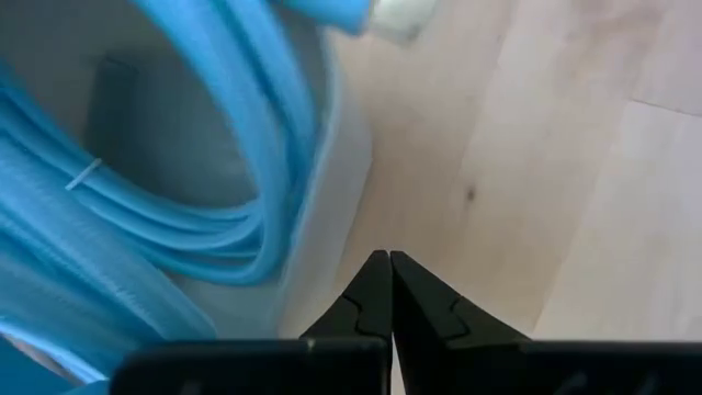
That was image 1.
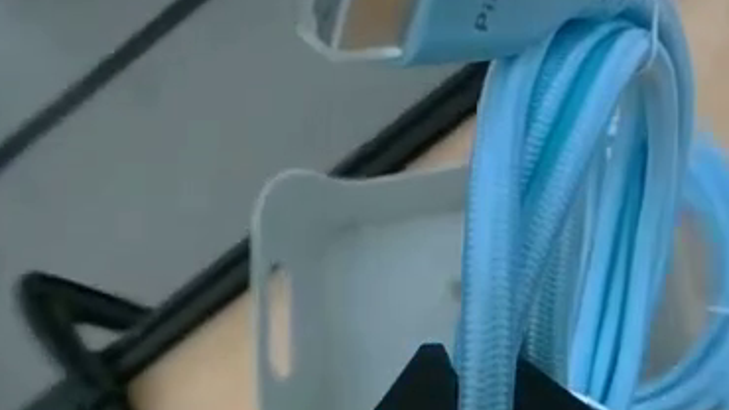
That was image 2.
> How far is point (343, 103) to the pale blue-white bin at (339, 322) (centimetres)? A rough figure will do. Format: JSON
{"value_cm": 113}
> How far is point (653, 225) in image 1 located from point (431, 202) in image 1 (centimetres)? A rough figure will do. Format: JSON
{"value_cm": 8}
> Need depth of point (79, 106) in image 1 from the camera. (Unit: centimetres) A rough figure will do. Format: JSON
{"value_cm": 19}
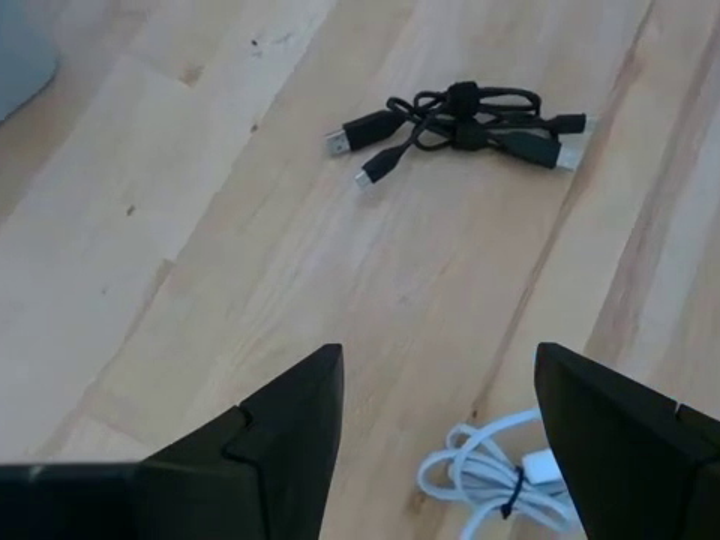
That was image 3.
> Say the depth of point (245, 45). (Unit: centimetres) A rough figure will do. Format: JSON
{"value_cm": 31}
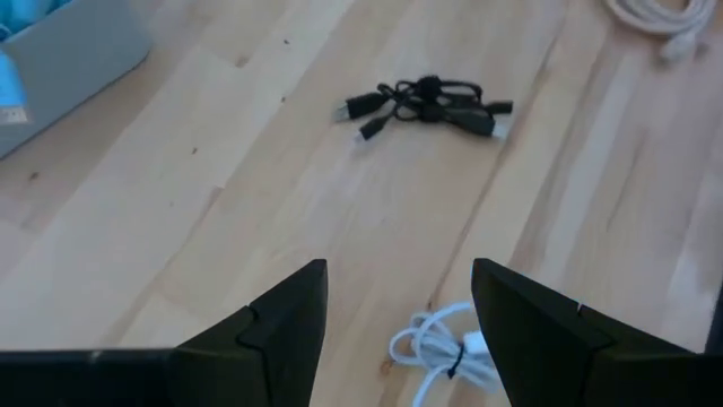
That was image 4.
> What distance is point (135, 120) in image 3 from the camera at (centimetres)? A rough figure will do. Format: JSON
{"value_cm": 30}
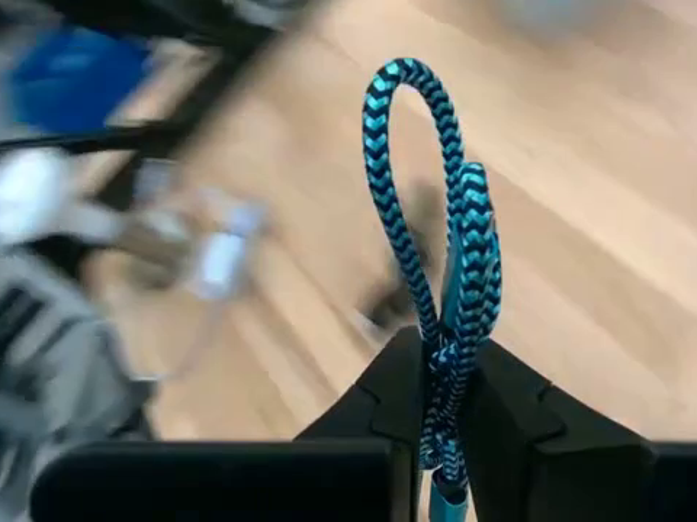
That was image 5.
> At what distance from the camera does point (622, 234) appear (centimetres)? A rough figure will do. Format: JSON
{"value_cm": 33}
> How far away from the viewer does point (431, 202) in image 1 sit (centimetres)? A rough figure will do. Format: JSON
{"value_cm": 14}
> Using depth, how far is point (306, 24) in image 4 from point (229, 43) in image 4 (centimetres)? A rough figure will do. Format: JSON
{"value_cm": 7}
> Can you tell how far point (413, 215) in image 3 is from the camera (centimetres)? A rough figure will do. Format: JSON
{"value_cm": 29}
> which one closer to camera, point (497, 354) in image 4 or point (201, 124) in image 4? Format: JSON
{"value": "point (497, 354) in image 4"}
